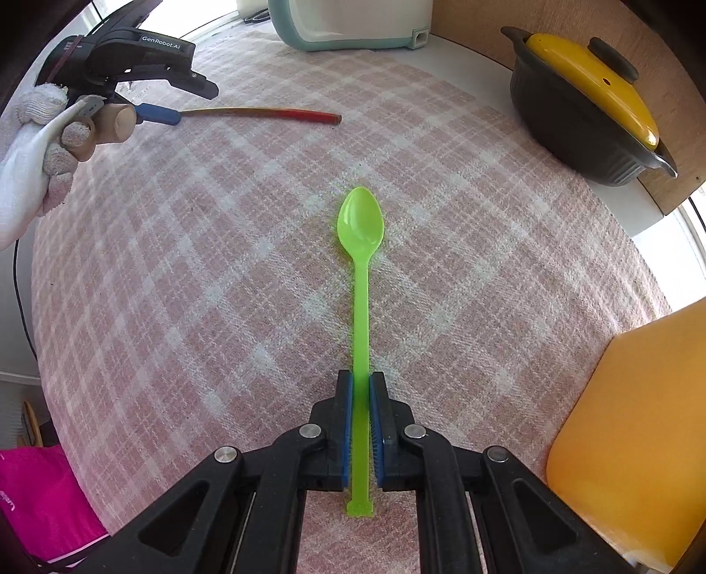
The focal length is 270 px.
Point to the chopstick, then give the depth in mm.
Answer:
(265, 112), 178 mm

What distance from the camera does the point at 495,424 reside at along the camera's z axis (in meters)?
0.12

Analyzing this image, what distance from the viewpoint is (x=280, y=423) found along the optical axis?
0.410 feet

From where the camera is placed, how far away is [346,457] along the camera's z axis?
72 mm

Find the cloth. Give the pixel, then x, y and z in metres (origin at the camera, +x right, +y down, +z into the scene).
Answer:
[198, 265], at (-0.098, -0.026, 0.148)

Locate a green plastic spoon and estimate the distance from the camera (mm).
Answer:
[361,230], 141 mm

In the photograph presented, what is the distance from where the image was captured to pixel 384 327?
13.4cm

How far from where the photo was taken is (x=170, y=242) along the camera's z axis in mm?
154

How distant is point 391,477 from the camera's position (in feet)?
0.21

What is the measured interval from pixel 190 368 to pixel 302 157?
151 mm

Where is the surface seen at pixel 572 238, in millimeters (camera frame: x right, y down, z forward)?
(150, -48, 139)

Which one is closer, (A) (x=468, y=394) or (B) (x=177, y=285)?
(A) (x=468, y=394)

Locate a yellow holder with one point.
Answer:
(635, 423)

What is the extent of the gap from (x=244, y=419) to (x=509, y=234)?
184 millimetres

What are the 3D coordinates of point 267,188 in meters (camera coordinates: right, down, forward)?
(-0.057, -0.076, 0.157)

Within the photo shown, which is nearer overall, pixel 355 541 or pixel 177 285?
pixel 355 541

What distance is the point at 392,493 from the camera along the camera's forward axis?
0.11m

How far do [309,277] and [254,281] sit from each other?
3.1 cm

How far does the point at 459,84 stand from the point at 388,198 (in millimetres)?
174

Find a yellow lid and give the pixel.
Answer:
[593, 82]

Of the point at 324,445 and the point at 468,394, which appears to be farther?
the point at 468,394

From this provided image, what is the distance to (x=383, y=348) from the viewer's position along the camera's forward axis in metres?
0.13
